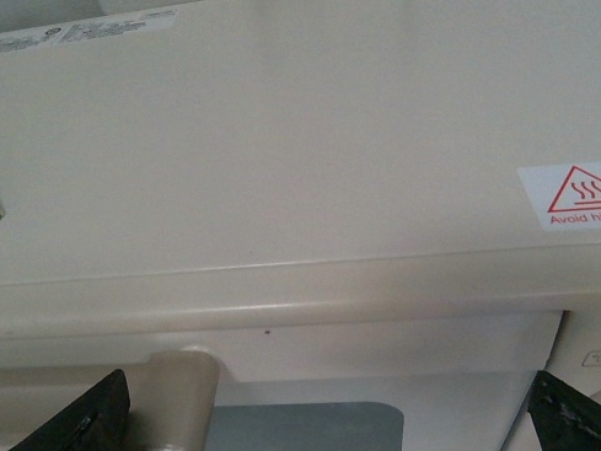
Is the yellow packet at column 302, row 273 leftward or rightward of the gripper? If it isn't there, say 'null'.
null
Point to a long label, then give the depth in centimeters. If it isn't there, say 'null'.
column 46, row 32, 24.9 centimeters
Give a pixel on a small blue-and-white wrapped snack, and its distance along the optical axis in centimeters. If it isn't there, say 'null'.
null
